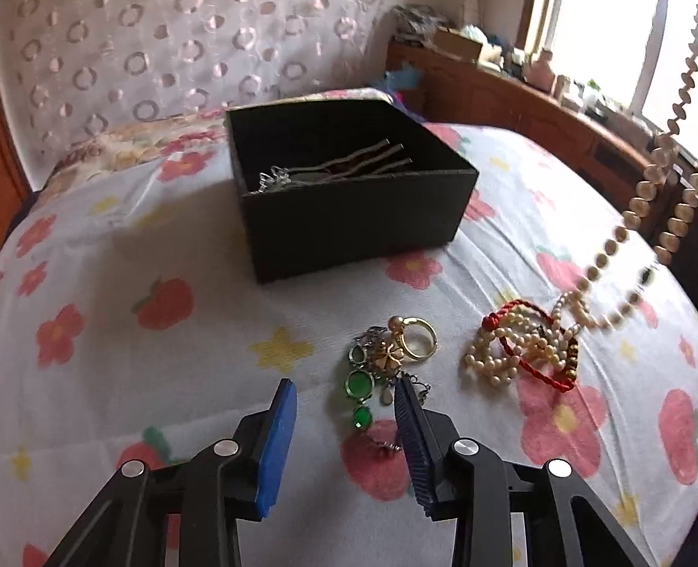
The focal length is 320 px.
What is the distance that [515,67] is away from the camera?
1.31 metres

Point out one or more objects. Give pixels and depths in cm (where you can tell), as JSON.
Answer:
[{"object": "green-stone chain", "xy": [362, 385]}, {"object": "bedspread", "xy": [139, 245], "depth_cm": 18.1}]

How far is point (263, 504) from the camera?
2.42 inches

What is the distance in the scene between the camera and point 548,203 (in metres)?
0.27

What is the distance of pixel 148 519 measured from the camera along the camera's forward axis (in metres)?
0.05

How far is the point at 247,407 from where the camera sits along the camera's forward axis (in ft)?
0.40

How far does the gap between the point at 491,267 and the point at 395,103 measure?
1.25 m

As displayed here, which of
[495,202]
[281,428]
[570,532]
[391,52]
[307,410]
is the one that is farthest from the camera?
[391,52]

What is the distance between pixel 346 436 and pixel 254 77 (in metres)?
2.06

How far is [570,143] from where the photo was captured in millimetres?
994

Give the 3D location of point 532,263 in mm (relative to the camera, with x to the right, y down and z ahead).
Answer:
(131, -16, 201)

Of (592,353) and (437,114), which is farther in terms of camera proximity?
(437,114)

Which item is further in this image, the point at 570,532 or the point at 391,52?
the point at 391,52

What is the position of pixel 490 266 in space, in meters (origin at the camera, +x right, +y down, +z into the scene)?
(0.092, -0.012, 0.194)

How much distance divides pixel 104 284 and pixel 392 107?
23.9 cm

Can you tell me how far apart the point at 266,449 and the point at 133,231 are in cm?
19.4

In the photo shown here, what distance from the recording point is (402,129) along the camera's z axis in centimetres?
21.6

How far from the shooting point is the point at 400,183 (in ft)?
0.49
